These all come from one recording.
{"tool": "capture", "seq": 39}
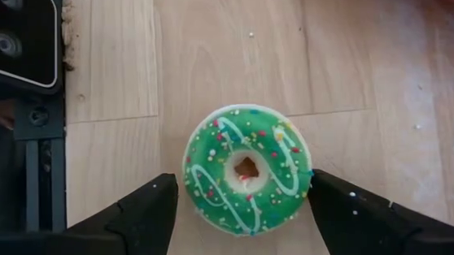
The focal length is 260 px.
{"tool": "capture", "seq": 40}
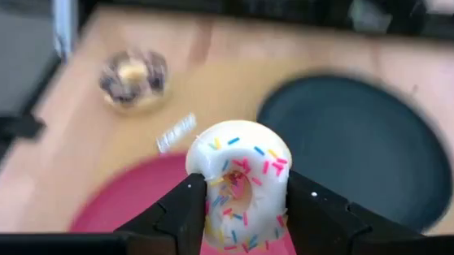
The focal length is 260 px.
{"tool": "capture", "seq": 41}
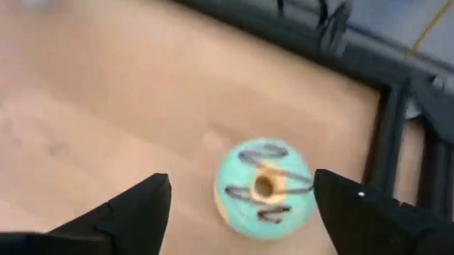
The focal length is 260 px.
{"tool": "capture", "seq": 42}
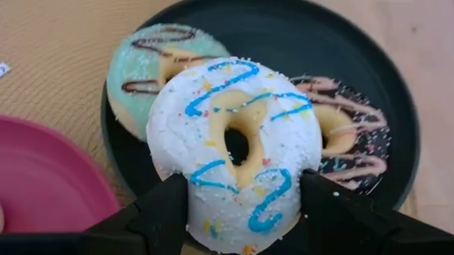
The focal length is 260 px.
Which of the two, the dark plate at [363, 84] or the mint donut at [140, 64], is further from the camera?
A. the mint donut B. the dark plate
B
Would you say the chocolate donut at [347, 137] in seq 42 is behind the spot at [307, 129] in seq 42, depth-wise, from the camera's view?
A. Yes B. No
A
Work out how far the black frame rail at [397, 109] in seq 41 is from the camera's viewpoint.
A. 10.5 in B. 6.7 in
A
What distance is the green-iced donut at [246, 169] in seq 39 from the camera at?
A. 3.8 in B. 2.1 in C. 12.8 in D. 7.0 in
A
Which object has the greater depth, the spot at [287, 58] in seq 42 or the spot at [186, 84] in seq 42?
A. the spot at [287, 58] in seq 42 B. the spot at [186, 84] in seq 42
A
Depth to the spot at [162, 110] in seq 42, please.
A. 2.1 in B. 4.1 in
B
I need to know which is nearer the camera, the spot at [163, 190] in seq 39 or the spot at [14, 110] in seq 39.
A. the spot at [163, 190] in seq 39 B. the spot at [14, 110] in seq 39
A
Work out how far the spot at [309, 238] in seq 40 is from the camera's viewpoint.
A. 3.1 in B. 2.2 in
A
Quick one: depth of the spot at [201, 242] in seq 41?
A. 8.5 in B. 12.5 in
A
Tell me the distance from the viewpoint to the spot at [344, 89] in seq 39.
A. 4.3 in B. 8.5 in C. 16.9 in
A
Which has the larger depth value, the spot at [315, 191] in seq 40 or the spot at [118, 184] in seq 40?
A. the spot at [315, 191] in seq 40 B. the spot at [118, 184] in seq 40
B
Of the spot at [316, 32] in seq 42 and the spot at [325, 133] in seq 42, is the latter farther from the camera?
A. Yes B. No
B
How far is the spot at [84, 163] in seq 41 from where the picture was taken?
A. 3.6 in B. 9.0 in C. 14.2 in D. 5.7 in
B
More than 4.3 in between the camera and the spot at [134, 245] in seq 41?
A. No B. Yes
A
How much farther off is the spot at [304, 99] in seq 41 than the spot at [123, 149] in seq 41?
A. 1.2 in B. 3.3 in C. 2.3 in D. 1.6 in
D
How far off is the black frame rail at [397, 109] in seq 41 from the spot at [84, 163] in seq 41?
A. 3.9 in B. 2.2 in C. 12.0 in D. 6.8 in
C
